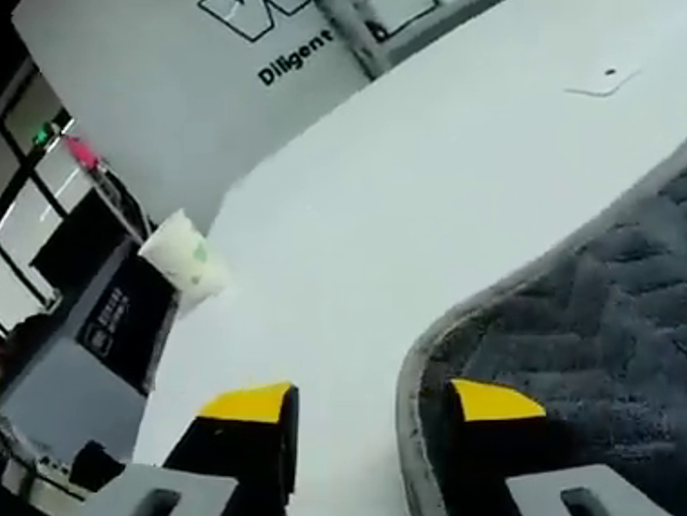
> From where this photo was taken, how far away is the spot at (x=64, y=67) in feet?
5.8
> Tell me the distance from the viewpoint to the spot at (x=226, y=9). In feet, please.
6.4
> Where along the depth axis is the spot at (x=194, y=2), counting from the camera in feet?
6.2
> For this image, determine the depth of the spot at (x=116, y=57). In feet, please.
6.1
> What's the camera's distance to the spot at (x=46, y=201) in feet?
8.9
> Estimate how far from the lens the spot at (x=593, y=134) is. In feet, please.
0.6
